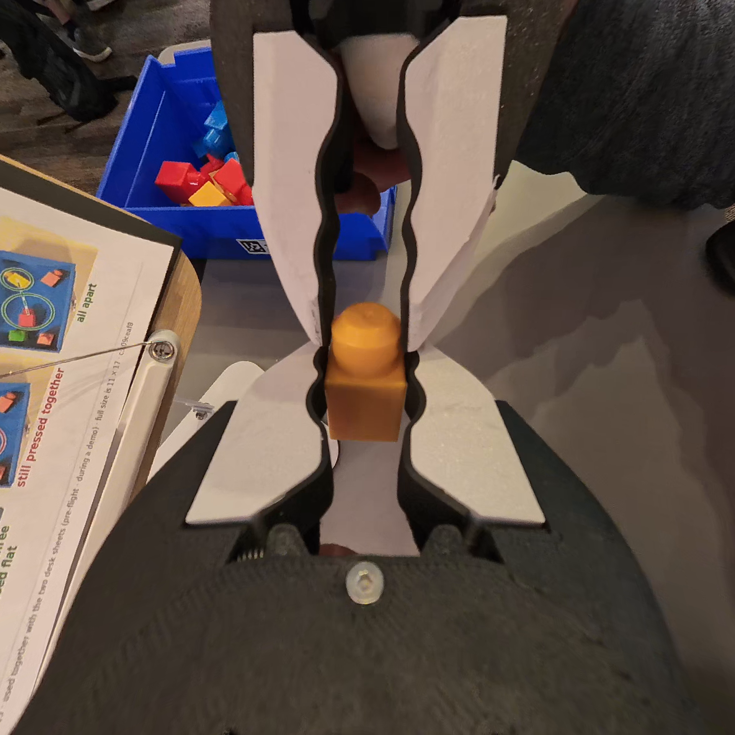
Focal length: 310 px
Which is farther out, the surface at column 133, row 427 or the surface at column 345, row 11?
Answer: the surface at column 133, row 427
What's the depth of the surface at column 342, row 286 in this frame? Use inches. Round it. Don't use digits.
Answer: fourteen inches
How far off is the surface at column 349, row 87 from whoever took this picture? Use inches. Round it. Don't use digits.
Answer: four inches
What's the depth to the surface at column 247, row 405? Use inches. Round it. Don't use digits.
Answer: four inches
Checking: how far is the surface at column 666, row 340 from my camera right now? Use inches. Round it. Don't use digits.
Answer: eleven inches
